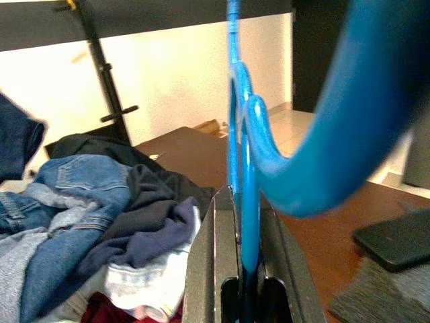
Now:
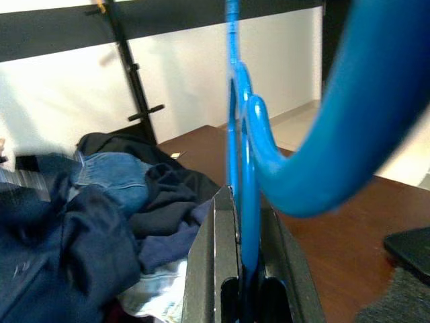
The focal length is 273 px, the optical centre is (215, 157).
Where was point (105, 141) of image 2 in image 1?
[82, 143]
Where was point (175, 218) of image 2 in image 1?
[159, 215]
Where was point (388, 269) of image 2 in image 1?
[355, 259]
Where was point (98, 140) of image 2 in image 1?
[75, 142]
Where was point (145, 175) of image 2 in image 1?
[126, 176]
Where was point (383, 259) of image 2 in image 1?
[351, 251]
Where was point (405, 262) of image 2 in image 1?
[370, 252]
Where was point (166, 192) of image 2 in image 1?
[148, 192]
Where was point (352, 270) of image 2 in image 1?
[325, 262]
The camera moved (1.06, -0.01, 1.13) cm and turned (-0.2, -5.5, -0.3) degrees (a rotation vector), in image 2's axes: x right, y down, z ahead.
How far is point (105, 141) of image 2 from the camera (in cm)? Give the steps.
Match in image 1: (82, 143)
Lens distortion: small
With the camera's turn undone = (82, 143) rotated by (0.2, 5.5, 0.3) degrees = (113, 142)
Parallax in x = 113 - 105 = 8 px, too small to triangulate
Depth by eye: about 42.6 cm
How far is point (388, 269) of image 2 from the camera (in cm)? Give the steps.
Match in image 1: (355, 259)
Lens distortion: small
With the camera's turn undone = (355, 259) rotated by (0.2, 5.5, 0.3) degrees = (389, 264)
Parallax in y = 264 - 269 = -5 px, too small to triangulate
Depth by eye: about 33.6 cm
